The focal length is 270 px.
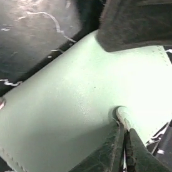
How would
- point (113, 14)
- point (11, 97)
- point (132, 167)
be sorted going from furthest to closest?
point (11, 97), point (113, 14), point (132, 167)

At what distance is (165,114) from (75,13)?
81mm

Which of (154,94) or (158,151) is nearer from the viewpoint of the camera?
(154,94)

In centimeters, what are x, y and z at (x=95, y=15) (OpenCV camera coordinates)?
(0.6, -3.8, 15.1)

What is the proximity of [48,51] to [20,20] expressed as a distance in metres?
0.021

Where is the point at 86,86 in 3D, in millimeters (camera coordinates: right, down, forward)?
(1, 0, 151)

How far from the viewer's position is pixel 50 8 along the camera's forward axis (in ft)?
0.460

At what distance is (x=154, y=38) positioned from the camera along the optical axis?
12.6 cm

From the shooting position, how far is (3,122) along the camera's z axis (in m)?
0.142

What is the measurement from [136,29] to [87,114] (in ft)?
0.177

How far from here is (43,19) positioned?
0.141 m

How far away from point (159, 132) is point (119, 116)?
0.067 meters

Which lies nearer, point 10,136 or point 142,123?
point 10,136

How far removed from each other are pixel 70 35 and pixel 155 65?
0.175ft

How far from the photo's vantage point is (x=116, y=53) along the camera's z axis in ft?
0.509

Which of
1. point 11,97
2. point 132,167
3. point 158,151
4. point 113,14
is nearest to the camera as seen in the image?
point 132,167

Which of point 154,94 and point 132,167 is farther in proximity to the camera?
point 154,94

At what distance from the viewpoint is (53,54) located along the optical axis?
0.490ft

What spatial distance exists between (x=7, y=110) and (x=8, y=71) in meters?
0.019

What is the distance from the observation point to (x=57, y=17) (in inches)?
5.63

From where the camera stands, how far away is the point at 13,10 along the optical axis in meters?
0.134

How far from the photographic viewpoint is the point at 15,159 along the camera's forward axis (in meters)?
0.143

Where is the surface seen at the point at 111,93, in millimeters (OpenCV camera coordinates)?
(15, 4, 156)
